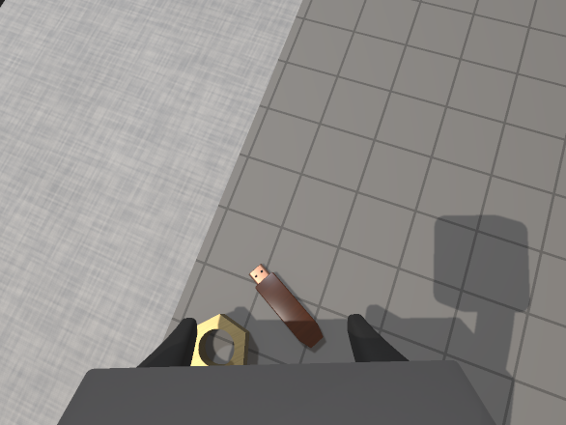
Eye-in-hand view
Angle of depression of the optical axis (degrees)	76
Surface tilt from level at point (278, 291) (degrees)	0
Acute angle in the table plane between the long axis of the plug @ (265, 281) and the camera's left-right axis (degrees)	49
